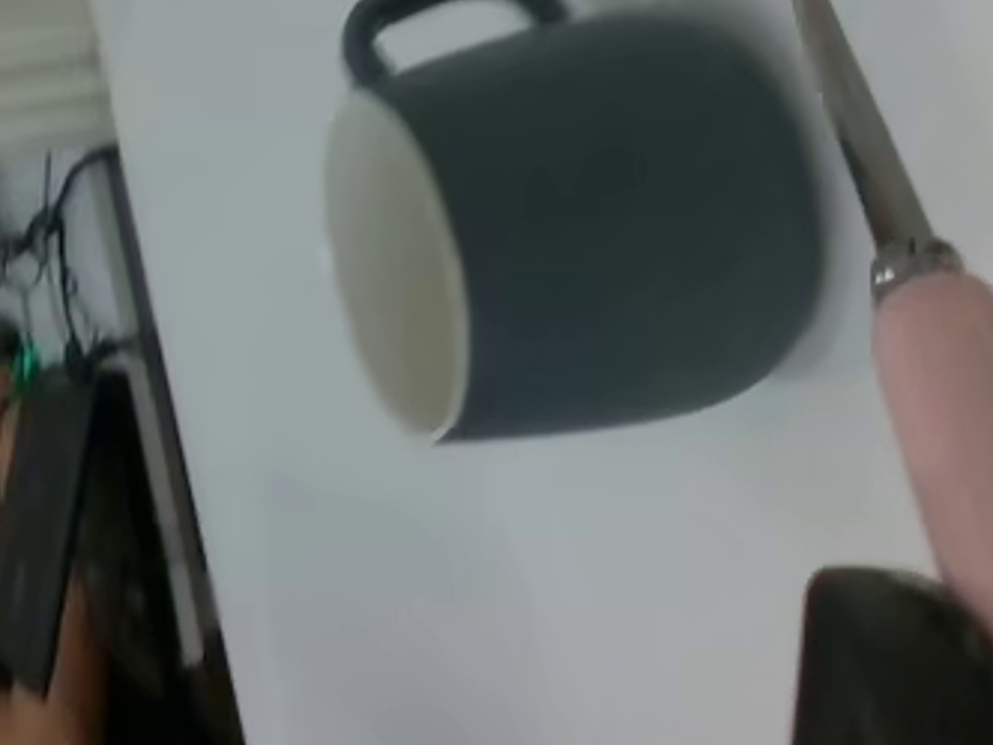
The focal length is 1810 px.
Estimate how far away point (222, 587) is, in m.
0.951
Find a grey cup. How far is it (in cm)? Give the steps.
Position in the image: (572, 201)
Edges: (330, 213), (809, 163)
Size in pixels = sqrt((809 - 330)**2 + (213 - 163)**2) = 482 px
Physical size ~ 10.4 cm
Distance = focal length * physical size / size in pixels = 1810 * 10.4 / 482 = 39.1 cm
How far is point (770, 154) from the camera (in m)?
0.376
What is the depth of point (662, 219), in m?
0.363
